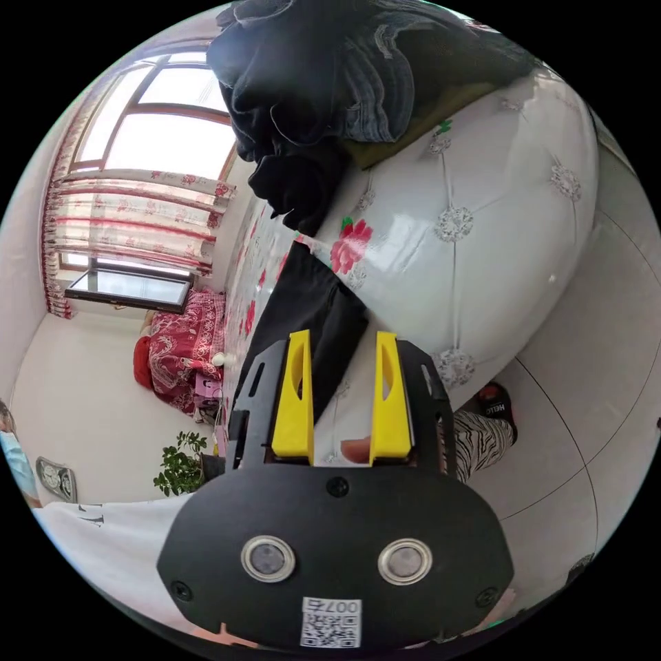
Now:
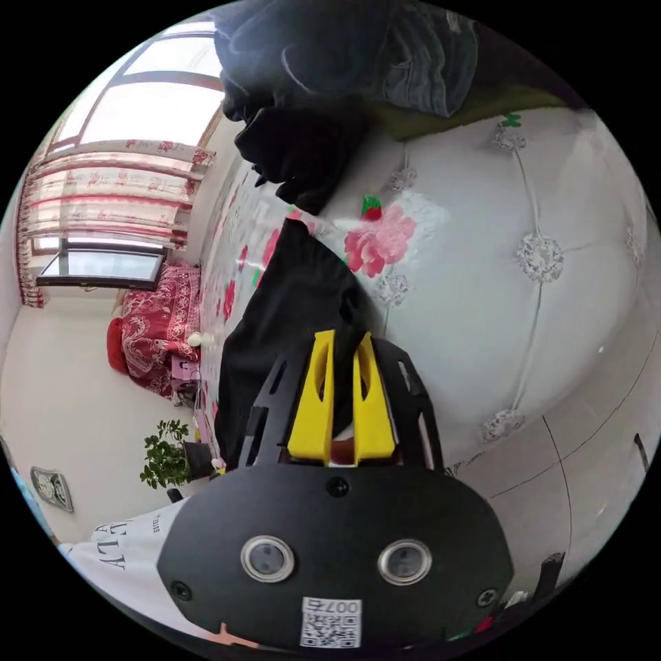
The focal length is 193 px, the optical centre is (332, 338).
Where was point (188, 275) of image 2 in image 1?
[213, 301]
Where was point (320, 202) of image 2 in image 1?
[315, 227]
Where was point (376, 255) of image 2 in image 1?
[348, 257]
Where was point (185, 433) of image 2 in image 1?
[203, 446]
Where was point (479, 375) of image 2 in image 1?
[420, 325]
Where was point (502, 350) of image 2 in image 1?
[434, 300]
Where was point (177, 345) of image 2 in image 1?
[201, 364]
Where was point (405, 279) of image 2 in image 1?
[365, 268]
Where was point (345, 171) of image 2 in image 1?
[332, 200]
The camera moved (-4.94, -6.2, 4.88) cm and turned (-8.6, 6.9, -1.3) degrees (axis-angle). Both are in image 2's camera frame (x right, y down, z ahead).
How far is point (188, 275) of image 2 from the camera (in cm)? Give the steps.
In image 1: (213, 301)
Lens distortion: too large to triangulate
Depth: about 152.6 cm
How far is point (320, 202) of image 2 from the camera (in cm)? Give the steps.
In image 1: (315, 227)
Lens distortion: too large to triangulate
Depth: about 25.1 cm
